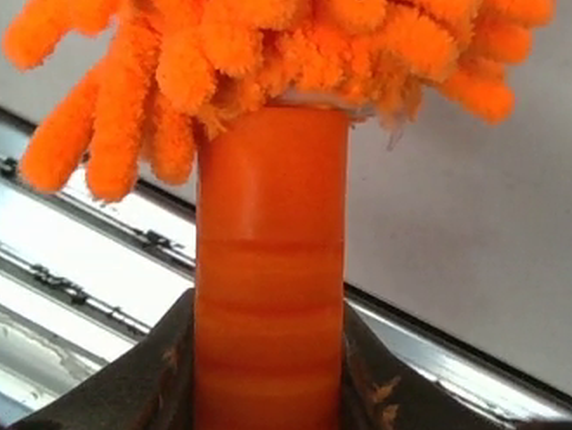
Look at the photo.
In camera coordinates, the surface at (359,290) has a depth of 9.6 inches.
The range from the camera to the surface at (134,23) is 4.1 inches.
The surface at (205,425) has a depth from the camera of 4.3 inches.
The real-world distance between the surface at (359,290) and the surface at (281,196) is approximately 5.5 inches.
The image puts the surface at (281,196) at a depth of 4.3 inches.
